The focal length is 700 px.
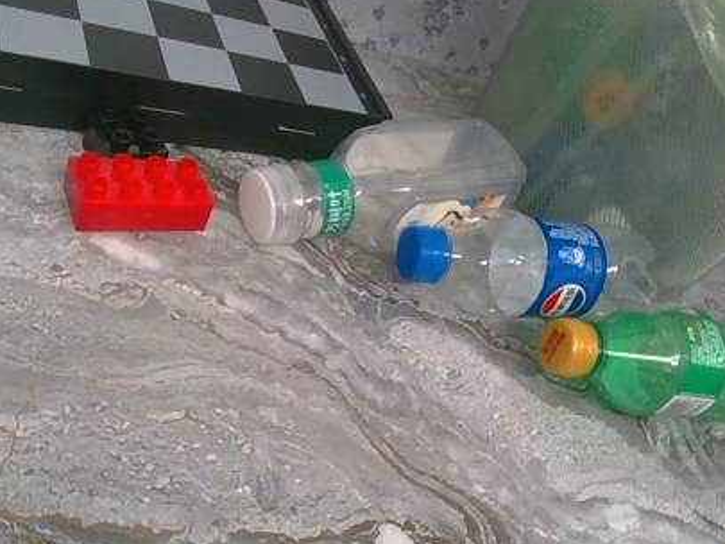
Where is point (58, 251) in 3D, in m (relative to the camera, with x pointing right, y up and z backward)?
(-0.136, 0.009, -0.311)

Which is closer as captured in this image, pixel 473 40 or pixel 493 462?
pixel 493 462

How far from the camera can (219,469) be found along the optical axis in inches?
10.59

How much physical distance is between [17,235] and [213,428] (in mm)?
125

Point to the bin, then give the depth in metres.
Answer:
(665,181), 0.421 metres

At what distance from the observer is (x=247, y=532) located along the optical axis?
0.256 metres

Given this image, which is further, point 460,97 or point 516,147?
point 460,97

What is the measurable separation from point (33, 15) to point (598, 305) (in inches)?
13.32

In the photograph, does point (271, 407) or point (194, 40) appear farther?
point (194, 40)

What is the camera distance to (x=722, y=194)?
41.9cm

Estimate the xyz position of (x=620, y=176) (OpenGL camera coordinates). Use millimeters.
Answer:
(155, 57, -430)

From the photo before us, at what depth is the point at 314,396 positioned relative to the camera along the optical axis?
12.38 inches

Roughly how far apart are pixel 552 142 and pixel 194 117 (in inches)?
8.69

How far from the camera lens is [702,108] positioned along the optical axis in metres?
0.387

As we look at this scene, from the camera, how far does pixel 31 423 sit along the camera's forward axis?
0.250 m

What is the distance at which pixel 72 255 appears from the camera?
12.32 inches

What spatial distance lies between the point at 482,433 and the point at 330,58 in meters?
0.260

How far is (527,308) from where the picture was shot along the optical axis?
0.393 m
